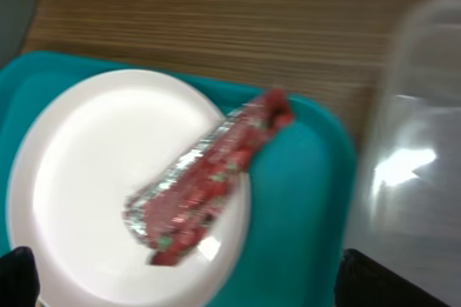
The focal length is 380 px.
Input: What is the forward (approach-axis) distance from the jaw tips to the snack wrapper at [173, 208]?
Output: 12.8 cm
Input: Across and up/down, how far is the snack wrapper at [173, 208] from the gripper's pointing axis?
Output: 0.8 cm to the left, 7.6 cm down
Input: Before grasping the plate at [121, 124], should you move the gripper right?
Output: no
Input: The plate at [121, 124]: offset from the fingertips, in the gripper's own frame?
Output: 5.1 cm to the left, 5.0 cm down, 20.3 cm forward
